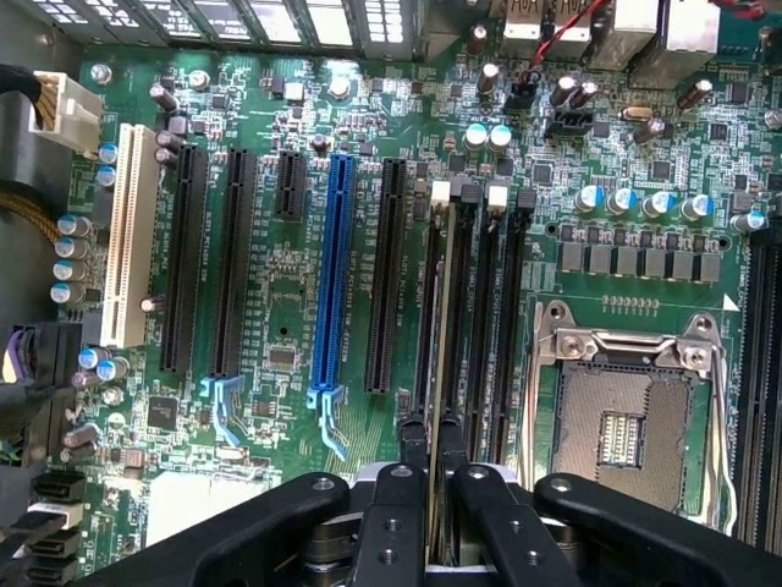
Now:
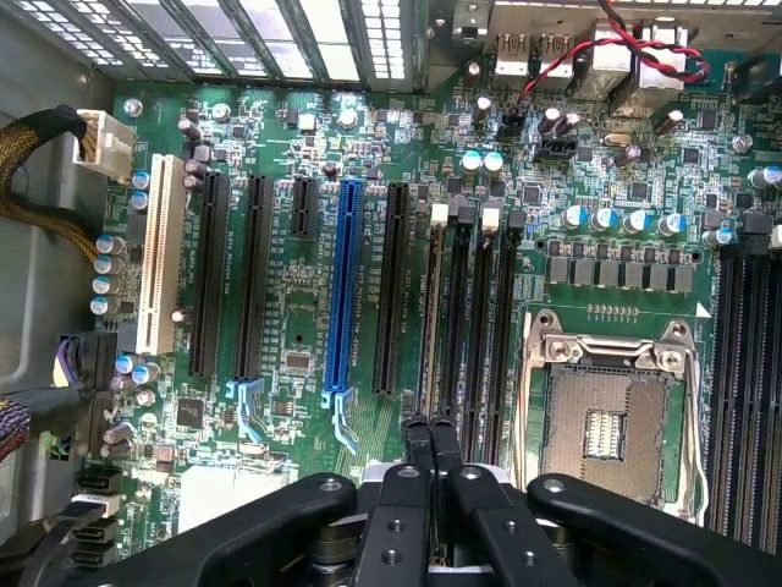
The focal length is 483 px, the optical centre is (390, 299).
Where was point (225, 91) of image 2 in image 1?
[204, 56]
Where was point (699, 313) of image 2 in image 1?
[726, 306]
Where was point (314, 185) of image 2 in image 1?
[302, 161]
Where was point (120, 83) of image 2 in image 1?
[86, 46]
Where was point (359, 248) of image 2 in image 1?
[351, 231]
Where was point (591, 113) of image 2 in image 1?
[609, 84]
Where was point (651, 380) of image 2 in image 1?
[673, 380]
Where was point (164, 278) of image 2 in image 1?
[132, 262]
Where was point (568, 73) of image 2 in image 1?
[585, 37]
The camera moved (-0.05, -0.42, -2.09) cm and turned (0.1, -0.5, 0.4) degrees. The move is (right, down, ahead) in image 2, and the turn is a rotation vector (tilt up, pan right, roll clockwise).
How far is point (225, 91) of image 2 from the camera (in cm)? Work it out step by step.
Same point in image 1: (204, 56)
Lens distortion: small
Without the rotation = (204, 56) rotated by (-0.1, 0.5, -0.4) degrees = (207, 59)
Disparity in y = 59 - 91 = -32 px
Pixels from centre = 59 - 299 = -240 px
Depth = (focal length * move down - pixels from centre * move ahead) / disparity = (483 * (-0.42) - (-240) * (-2.09)) / (-32) = (-202.86 - 501.6) / (-32) = -704.46 / (-32) = 22.0 cm
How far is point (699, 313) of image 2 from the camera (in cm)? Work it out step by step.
Same point in image 1: (726, 306)
Lens distortion: small
Without the rotation = (726, 306) rotated by (-0.1, 0.5, -0.4) degrees = (732, 305)
Disparity in x = 732 - 699 = 33 px
Pixels from centre = 732 - 390 = 342 px
Depth = (focal length * move right - pixels from centre * move ahead) / disparity = (483 * (-0.05) - 342 * (-2.09)) / 33 = (-24.15 - (-714.78)) / 33 = 690.63 / 33 = 20.9 cm
